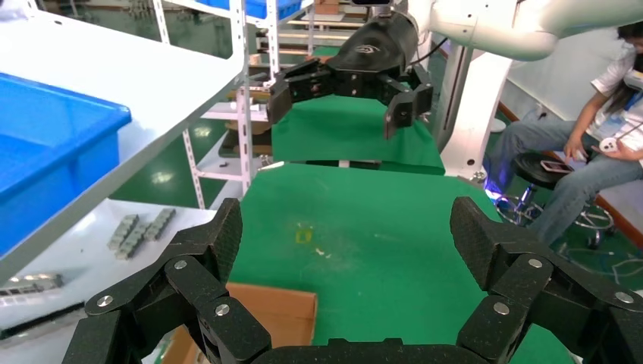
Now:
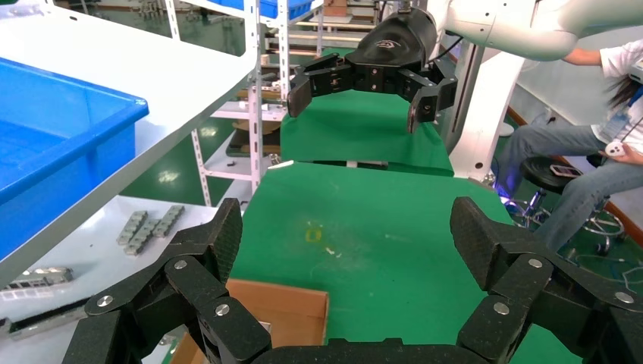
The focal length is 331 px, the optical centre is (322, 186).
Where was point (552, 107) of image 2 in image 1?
[543, 102]
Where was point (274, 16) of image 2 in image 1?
[263, 16]
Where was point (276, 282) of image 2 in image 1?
[266, 284]
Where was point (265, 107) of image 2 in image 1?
[256, 107]
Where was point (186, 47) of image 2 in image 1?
[172, 51]
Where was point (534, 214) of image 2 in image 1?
[526, 210]
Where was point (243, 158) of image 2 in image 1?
[235, 159]
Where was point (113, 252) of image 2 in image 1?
[104, 256]
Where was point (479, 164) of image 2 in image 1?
[471, 161]
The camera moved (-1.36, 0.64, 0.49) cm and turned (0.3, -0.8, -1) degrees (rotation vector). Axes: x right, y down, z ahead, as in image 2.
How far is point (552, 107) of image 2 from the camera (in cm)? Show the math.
Same point in image 1: (543, 102)
Lens distortion: small
Without the rotation = (543, 102) rotated by (-0.3, 0.8, 1) degrees = (551, 107)
Disparity in x = 551 - 552 = -1 px, too small to triangulate
Estimated depth ~ 309.5 cm
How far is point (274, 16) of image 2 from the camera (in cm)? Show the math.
Same point in image 1: (263, 16)
Lens distortion: small
Without the rotation = (263, 16) rotated by (-0.3, 0.8, 1) degrees = (271, 18)
Disparity in x = 271 - 274 = -3 px, too small to triangulate
Estimated depth ~ 123.3 cm
